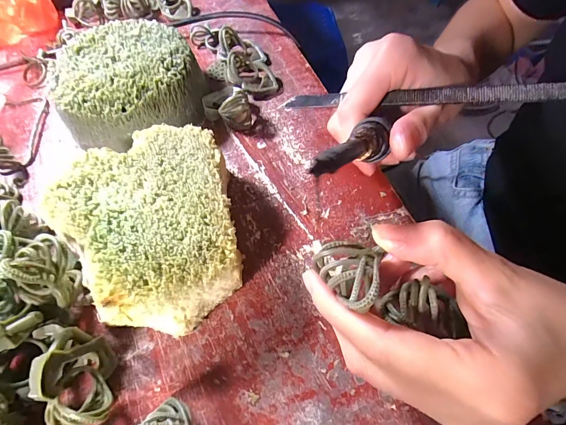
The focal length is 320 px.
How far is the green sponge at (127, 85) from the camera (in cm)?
24.1
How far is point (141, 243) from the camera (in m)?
0.161
